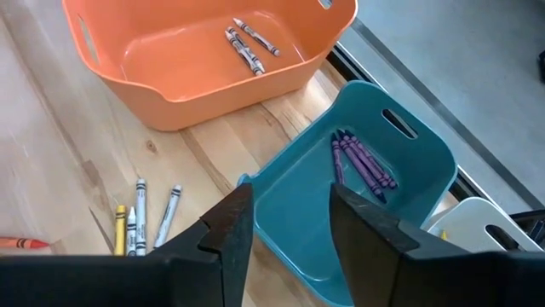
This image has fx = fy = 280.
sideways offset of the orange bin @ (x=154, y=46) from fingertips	left by 6.7in
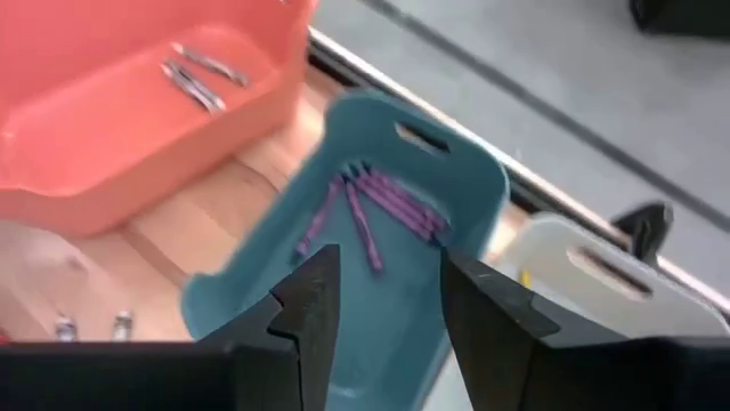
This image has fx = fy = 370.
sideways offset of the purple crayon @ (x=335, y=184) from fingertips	left by 1.4in
